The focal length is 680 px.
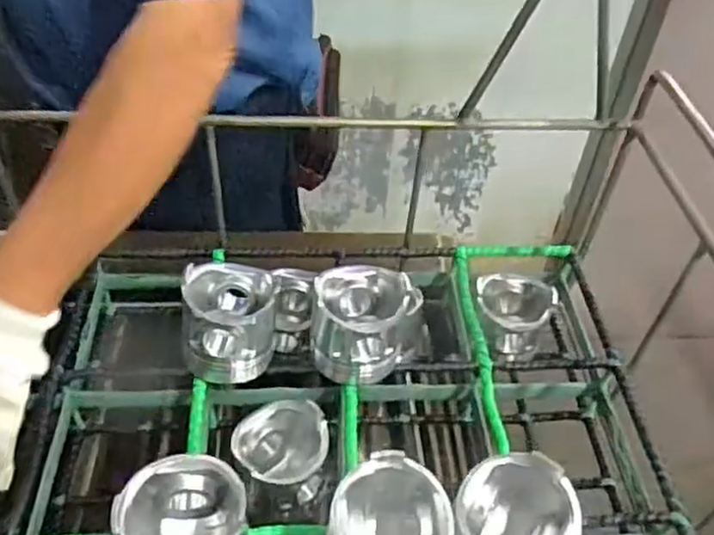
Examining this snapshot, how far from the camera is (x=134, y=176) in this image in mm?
518

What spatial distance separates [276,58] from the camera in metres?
0.710

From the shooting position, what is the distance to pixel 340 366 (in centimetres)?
60.5

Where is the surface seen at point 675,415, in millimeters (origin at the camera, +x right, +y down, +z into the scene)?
(796, 368, 1691)

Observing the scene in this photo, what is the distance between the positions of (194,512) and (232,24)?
36.4 centimetres

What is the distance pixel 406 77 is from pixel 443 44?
88 millimetres

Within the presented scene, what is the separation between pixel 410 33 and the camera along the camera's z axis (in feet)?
3.879

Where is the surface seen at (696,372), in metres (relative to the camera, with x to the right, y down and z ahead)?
(0.831, 0.256, 1.658)

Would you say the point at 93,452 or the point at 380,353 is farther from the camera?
the point at 93,452

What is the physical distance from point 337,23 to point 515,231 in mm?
603

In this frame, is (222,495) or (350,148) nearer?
(222,495)

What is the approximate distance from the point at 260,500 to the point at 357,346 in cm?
17.1

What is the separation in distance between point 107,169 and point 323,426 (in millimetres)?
274

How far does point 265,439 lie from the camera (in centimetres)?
61.0

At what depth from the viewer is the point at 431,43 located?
1.192 metres

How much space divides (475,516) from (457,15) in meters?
0.922

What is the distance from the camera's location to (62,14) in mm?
619

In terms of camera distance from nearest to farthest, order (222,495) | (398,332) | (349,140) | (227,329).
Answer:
(222,495), (227,329), (398,332), (349,140)

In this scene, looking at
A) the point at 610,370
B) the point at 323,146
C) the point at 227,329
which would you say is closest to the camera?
the point at 227,329

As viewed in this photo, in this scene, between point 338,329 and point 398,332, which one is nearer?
point 338,329

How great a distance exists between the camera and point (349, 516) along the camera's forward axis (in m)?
0.453

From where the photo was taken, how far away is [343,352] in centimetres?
58.8

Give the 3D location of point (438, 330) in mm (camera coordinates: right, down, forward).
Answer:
(96, 75, 802)
